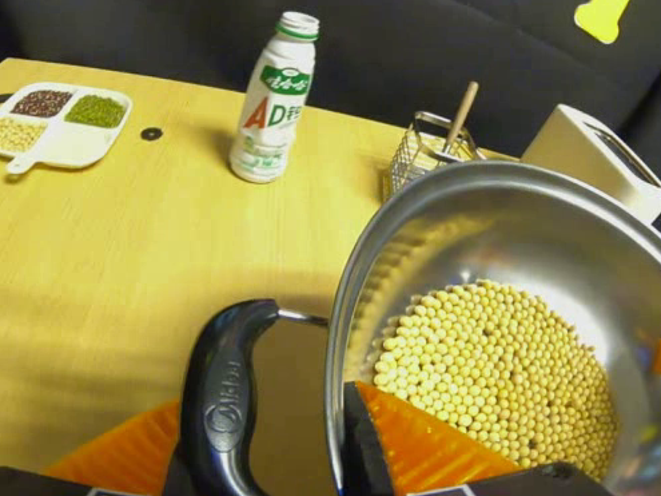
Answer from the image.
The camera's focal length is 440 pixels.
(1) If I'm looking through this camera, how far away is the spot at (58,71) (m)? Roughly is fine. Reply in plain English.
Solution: The depth of the spot at (58,71) is 0.49 metres.
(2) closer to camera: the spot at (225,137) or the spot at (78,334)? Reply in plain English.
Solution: Out of the spot at (225,137) and the spot at (78,334), closest to the camera is the spot at (78,334).
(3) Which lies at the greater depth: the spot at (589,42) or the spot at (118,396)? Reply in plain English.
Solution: Comparing the spot at (118,396) and the spot at (589,42), the more distant object is the spot at (589,42).
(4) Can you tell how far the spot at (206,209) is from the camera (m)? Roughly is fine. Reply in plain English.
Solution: The camera sees the spot at (206,209) at a depth of 0.40 metres.
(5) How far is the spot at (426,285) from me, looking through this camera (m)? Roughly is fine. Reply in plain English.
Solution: The spot at (426,285) appears at a camera distance of 0.24 metres.
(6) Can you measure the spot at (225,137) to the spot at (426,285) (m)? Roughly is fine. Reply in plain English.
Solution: distance from the spot at (225,137) to the spot at (426,285) is roughly 0.37 metres
